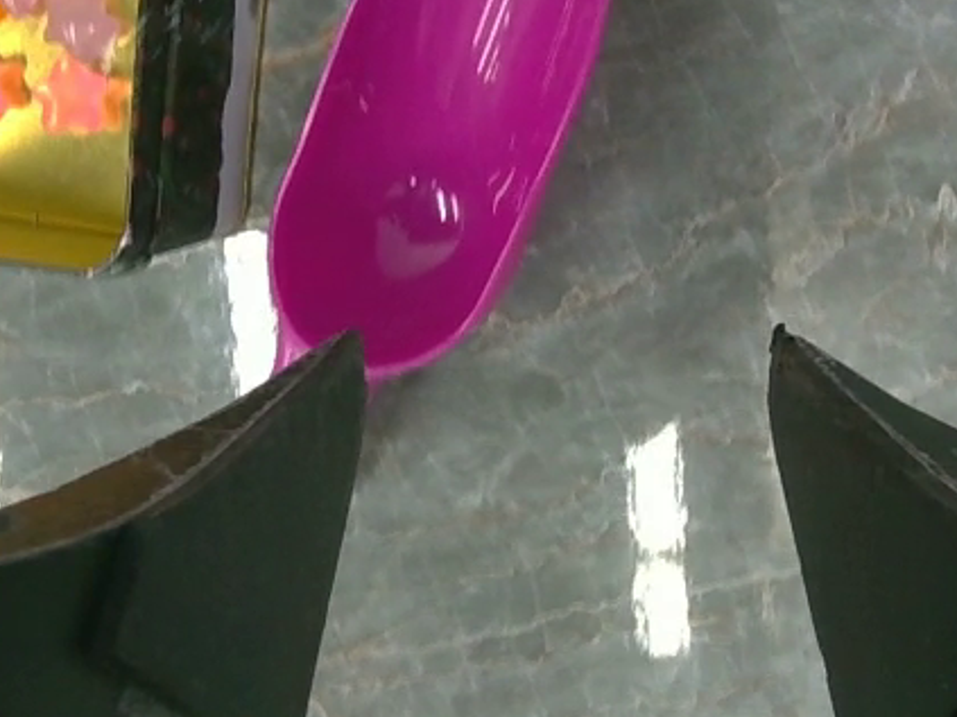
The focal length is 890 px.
Question: What's the along-axis gap between the gripper tips and the purple scoop seen at (469, 41)?
Answer: About 3.4 in

Question: Sideways, where's the purple scoop seen at (469, 41) compared to the fingertips?
Answer: 0.9 in left

